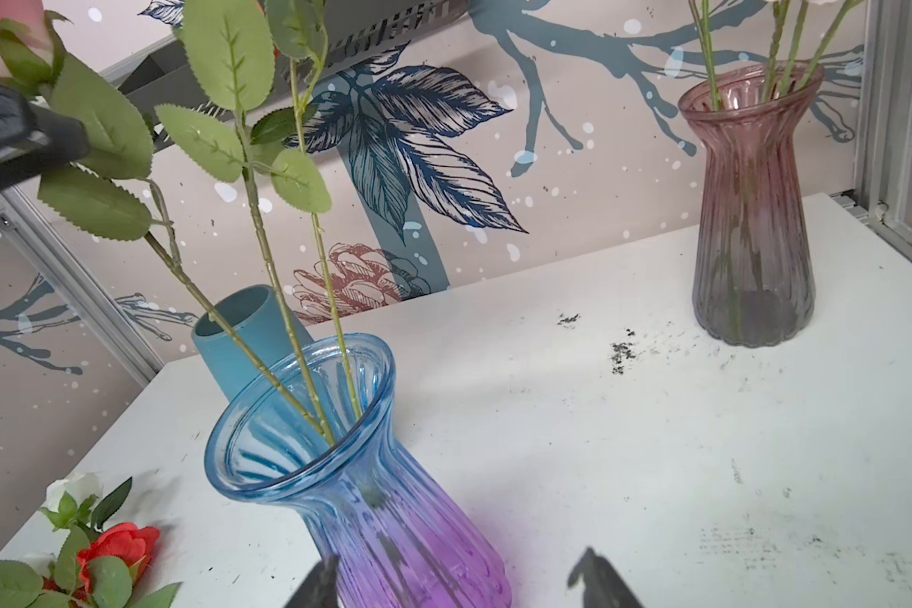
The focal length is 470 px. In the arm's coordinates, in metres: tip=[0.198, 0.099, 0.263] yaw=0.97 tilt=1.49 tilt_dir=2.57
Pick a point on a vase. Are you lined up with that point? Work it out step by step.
Vase: pixel (374, 516)
Where the gripper would land, going straight down: below the picture
Error right in the picture ≈ -0.080 m
Error up in the picture ≈ 0.097 m
Picture right, in the arm's axes = (cos(yaw), sin(yaw)) = (cos(0.97), sin(0.97)) = (0.565, 0.825)
Picture up, in the arm's axes = (-sin(yaw), cos(yaw)) = (-0.825, 0.565)
Move = error right × picture right + error up × picture up = -0.080 × (0.565, 0.825) + 0.097 × (-0.825, 0.565) = (-0.125, -0.011) m
Goal = tip + move = (0.198, 0.099) + (-0.125, -0.011) = (0.073, 0.088) m
Distance to move = √((-0.125)² + (-0.011)²) = 0.125 m
Lined up (within 0.02 m)? 0.125 ≥ 0.02, so no
